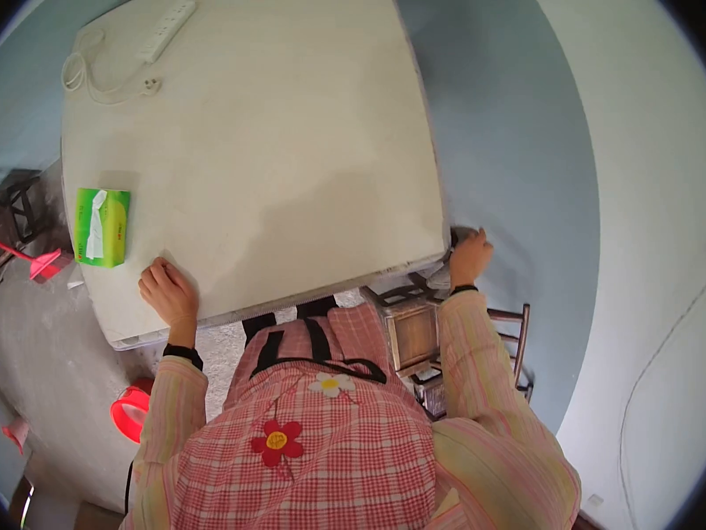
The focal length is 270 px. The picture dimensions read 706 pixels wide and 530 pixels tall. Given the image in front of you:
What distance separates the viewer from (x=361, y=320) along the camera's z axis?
1.877 ft

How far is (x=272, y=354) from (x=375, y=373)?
0.581 ft

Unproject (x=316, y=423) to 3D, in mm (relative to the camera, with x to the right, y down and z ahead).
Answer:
(-31, 140, 209)

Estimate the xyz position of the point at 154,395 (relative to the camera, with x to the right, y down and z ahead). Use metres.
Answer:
(-0.276, 0.184, 0.271)

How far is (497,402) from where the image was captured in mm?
226

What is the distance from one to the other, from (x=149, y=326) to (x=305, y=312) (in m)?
0.485

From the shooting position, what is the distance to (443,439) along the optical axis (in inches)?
7.44

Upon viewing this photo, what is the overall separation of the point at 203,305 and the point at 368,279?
33.9 centimetres

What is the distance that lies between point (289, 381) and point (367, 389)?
0.085 meters

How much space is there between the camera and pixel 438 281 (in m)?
0.637

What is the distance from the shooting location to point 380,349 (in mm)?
484

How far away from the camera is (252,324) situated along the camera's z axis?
42.53 inches

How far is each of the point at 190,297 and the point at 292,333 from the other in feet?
0.692

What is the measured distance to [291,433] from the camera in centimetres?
19.5

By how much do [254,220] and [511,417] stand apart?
1.526ft

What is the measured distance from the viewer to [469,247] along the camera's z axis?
0.562 metres

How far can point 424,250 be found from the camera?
59.4 centimetres

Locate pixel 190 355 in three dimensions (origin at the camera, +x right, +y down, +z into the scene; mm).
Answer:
(-268, 150, 372)
